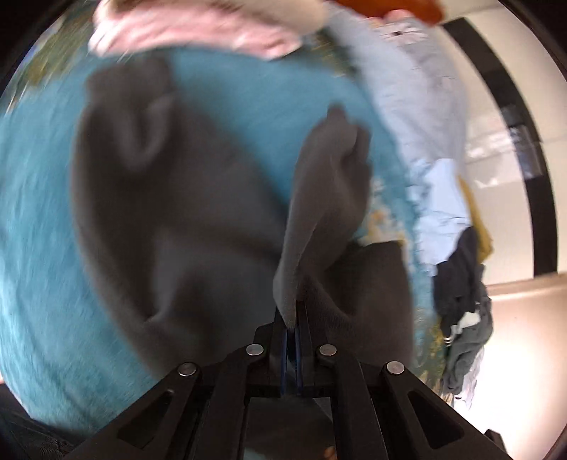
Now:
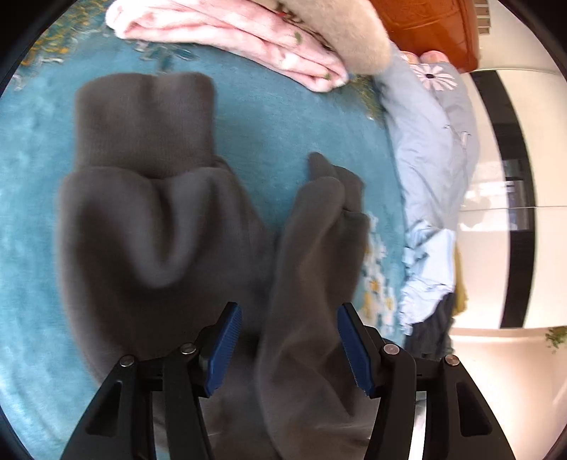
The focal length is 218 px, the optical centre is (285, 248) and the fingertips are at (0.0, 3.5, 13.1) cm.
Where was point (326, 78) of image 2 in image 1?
[277, 46]
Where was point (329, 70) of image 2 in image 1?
[278, 39]
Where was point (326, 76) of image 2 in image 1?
[275, 44]
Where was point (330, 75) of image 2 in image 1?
[279, 43]
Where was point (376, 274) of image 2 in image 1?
[377, 205]
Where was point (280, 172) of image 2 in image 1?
[244, 115]
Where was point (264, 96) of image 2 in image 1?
[221, 69]
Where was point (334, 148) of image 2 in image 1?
[300, 97]
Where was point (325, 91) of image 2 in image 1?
[280, 56]
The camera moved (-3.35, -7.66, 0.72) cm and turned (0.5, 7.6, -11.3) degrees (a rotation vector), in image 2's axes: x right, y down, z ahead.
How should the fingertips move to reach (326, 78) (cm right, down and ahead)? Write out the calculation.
Same point in image 1: (277, 46)
Lens distortion: significant, but it mostly cancels in the depth
Without the rotation = (277, 46) rotated by (-0.5, -7.6, 11.3) degrees = (288, 49)
Disparity in x = 288 - 326 = -38 px
Pixels from centre = 288 - 285 = 3 px
Depth = (focal length · move right - pixels from centre · move ahead) / disparity = (218 · (-3.35) - 3 · 0.72) / (-38) = (-730.3 - 2.16) / (-38) = -732.46 / (-38) = 19.3 cm
Right of the camera ≈ 4.7 cm
Down from the camera ≈ -19.7 cm
From the fingertips = (right, down, depth) - fingertips = (4.7, -19.7, 19.3) - (0.0, 3.5, 13.1) = (4.7, -23.2, 6.2) cm
Between the fingers? no
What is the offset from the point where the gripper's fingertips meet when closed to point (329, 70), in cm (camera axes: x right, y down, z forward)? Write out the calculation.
Same point in image 1: (278, 39)
Lens distortion: significant, but it mostly cancels in the depth
Without the rotation = (278, 39) rotated by (-0.5, -7.6, 11.3) degrees = (290, 42)
Disparity in x = 290 - 329 = -39 px
Pixels from centre = 290 - 285 = 5 px
Depth = (focal length · move right - pixels from centre · move ahead) / disparity = (218 · (-3.35) - 5 · 0.72) / (-39) = (-730.3 - 3.6) / (-39) = -733.9 / (-39) = 18.8 cm
Right of the camera ≈ 5.1 cm
Down from the camera ≈ -20.9 cm
From the fingertips = (right, down, depth) - fingertips = (5.1, -20.9, 18.8) - (0.0, 3.5, 13.1) = (5.1, -24.4, 5.7) cm
Between the fingers? no
